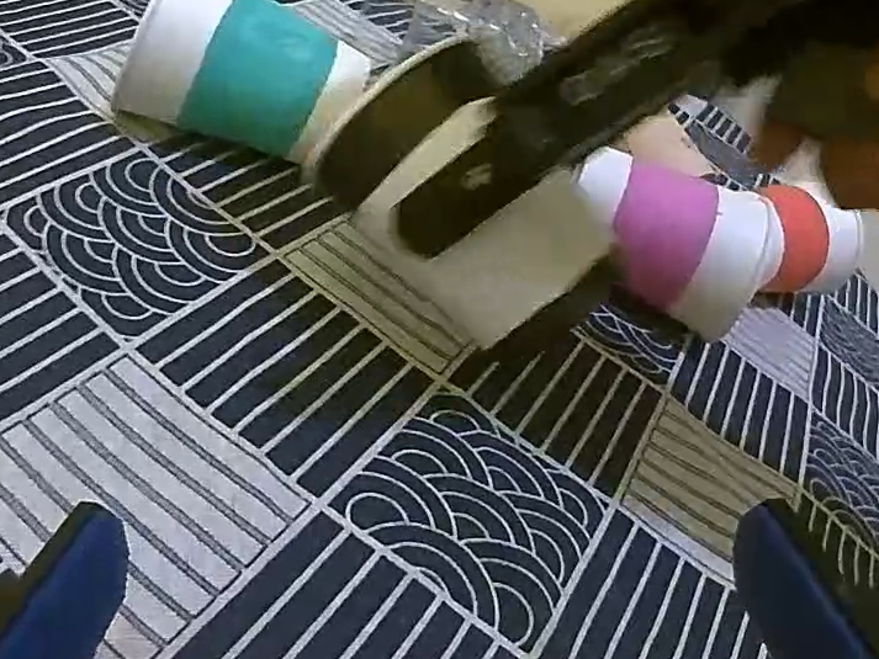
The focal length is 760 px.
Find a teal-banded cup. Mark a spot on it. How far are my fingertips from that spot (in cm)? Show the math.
Where the fingertips would meet: at (435, 497), depth ≈ 13.1 cm
Teal-banded cup: at (222, 60), depth ≈ 26.7 cm
Forward = object depth − fingertip depth = 26.7 − 13.1 = 13.6 cm
Right of the fingertips ≈ -7.9 cm
Down from the fingertips ≈ -12.3 cm
Total distance = √(forward² + right² + down²) = √(13.6² + (-7.9)² + (-12.3)²) = 20.0 cm
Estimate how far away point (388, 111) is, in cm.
23.1
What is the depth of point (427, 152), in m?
0.23
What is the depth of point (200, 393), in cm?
21.8
